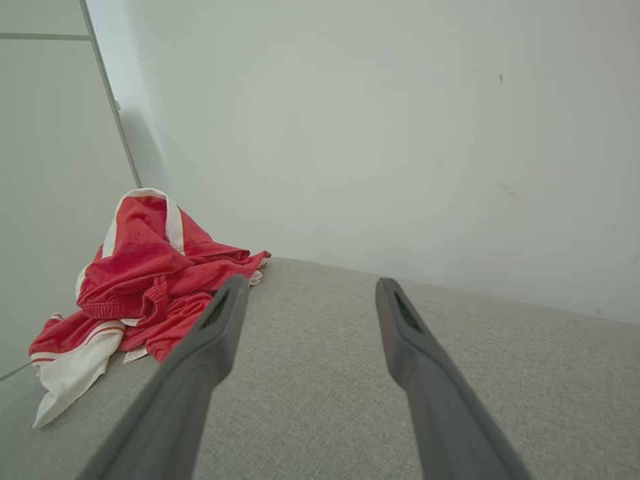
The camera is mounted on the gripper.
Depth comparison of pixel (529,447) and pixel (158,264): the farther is pixel (158,264).
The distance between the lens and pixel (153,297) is 14 in.
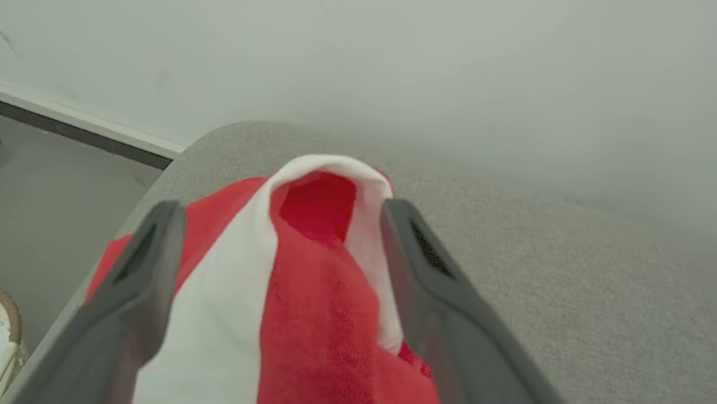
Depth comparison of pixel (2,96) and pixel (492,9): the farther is pixel (2,96).
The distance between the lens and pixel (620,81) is 19 in.
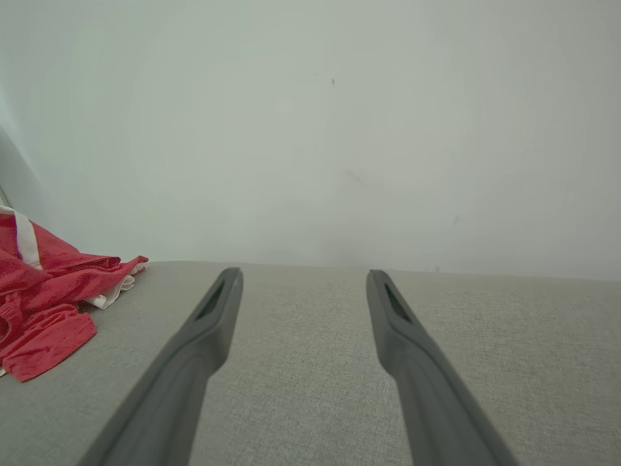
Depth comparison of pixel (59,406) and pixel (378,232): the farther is pixel (378,232).
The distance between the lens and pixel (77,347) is 13 in.
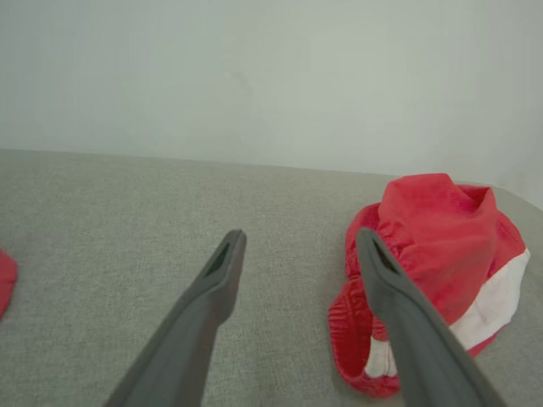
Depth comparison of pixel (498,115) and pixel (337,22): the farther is pixel (498,115).
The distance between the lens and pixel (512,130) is 29 in.
